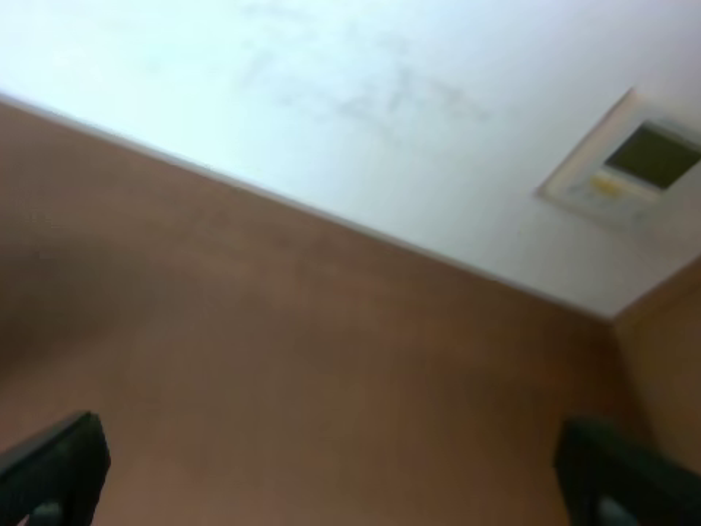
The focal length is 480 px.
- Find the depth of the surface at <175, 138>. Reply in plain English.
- In this image, the depth of the surface at <175, 138> is roughly 507 mm.
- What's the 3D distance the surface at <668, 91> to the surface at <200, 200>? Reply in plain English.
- In the real scene, the surface at <668, 91> and the surface at <200, 200> are separated by 464 mm, point to point.
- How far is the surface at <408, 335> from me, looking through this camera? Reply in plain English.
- From the look of it, the surface at <408, 335> is 503 mm from the camera.
